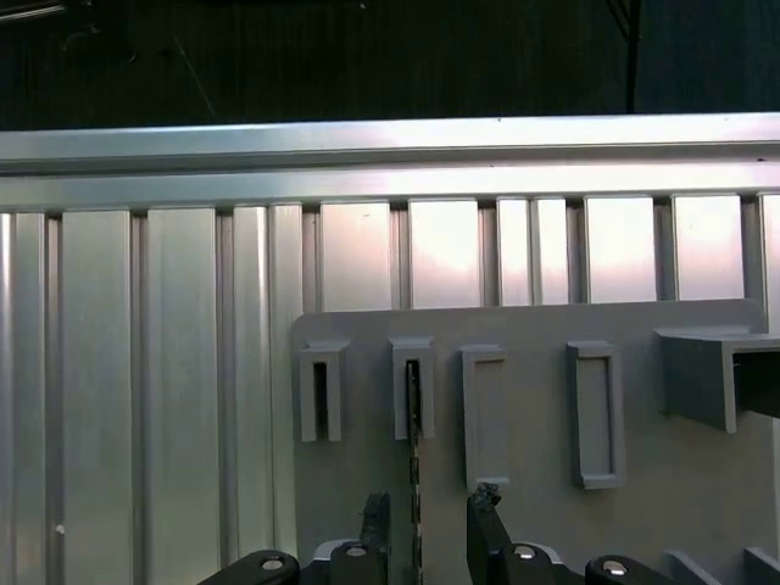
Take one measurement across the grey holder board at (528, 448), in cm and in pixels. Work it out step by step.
Real size ≈ 20.9 cm
Edges: (295, 456), (771, 441)
Size in the image = √((771 - 295)² + (456 - 441)²) = 476 px
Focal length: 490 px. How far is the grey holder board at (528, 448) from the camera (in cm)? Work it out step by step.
Depth = focal length × real size / size in the image = 490 × 20.9 / 476 = 21.5 cm
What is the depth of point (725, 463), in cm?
21.0
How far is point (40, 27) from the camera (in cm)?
103.7
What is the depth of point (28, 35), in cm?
103.9
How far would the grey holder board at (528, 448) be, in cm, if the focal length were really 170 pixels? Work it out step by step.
Depth = focal length × real size / size in the image = 170 × 20.9 / 476 = 7.5 cm
